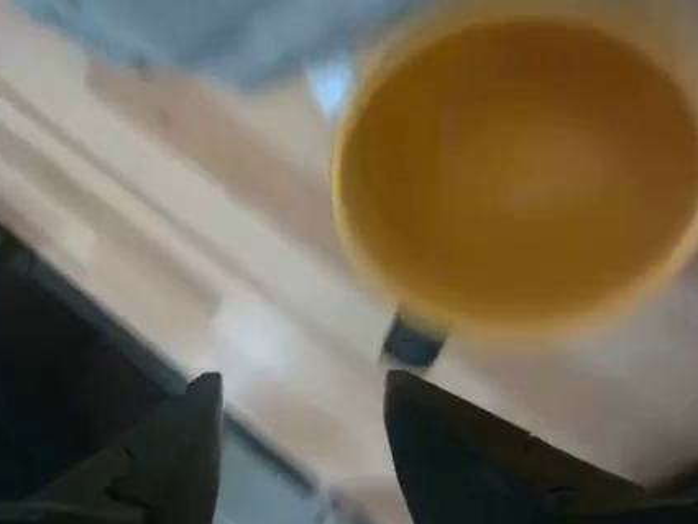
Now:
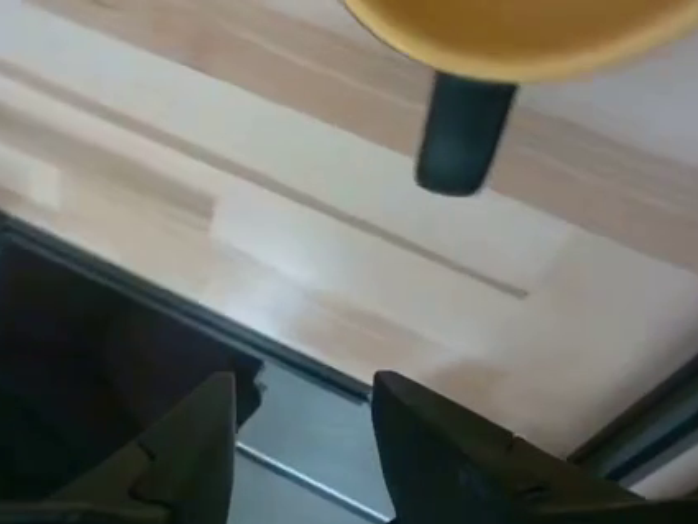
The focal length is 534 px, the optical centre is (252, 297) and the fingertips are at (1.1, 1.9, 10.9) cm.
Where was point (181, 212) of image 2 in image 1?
[191, 297]
